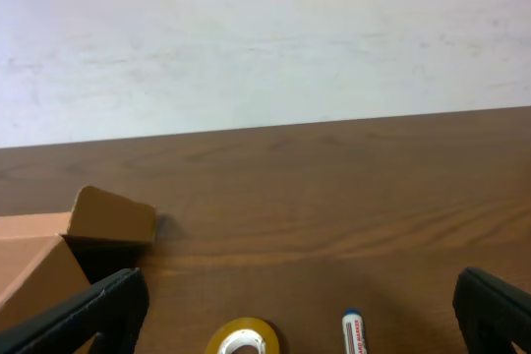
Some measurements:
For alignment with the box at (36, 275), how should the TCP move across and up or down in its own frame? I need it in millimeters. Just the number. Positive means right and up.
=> [-163, -67]
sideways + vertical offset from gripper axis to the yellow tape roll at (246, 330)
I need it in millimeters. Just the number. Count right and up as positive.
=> [-40, -134]
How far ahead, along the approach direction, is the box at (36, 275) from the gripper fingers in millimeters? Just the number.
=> 79
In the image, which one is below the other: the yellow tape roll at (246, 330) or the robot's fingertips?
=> the yellow tape roll at (246, 330)
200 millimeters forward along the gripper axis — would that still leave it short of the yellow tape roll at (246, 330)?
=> no
